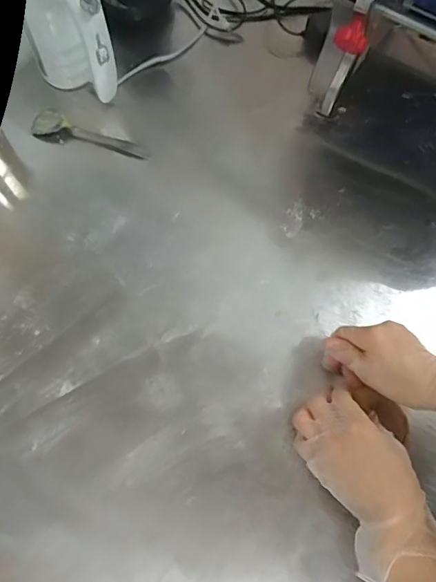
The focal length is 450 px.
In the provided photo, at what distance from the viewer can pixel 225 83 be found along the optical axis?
75.6cm

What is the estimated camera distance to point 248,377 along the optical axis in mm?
494

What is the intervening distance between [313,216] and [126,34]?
40.1 centimetres

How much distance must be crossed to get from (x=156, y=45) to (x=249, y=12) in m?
0.154

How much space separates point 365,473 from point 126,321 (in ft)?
0.948

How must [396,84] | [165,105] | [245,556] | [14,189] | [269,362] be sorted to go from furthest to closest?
1. [165,105]
2. [396,84]
3. [14,189]
4. [269,362]
5. [245,556]

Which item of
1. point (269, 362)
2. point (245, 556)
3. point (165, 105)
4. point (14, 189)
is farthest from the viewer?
point (165, 105)

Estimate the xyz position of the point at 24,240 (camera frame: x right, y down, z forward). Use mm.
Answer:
(-276, -71, 639)

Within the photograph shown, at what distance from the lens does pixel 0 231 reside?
2.056 ft

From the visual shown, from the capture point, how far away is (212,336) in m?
0.505

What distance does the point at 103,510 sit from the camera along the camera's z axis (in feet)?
1.433

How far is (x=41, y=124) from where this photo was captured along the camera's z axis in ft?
1.950

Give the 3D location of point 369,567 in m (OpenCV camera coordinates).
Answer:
(0.121, 0.221, 0.359)

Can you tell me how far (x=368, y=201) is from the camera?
0.576 meters

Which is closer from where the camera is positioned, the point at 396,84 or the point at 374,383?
the point at 374,383

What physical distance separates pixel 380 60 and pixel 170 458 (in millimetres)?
661

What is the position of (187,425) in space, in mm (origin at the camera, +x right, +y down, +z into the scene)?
(-31, 141, 470)

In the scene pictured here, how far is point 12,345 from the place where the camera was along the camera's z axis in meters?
0.493

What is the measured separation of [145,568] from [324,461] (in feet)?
0.646

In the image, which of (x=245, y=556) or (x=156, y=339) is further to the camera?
(x=156, y=339)

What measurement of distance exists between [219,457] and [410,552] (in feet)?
0.629

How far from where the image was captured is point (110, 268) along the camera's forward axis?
1.743 ft

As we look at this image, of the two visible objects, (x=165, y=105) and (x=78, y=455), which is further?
(x=165, y=105)
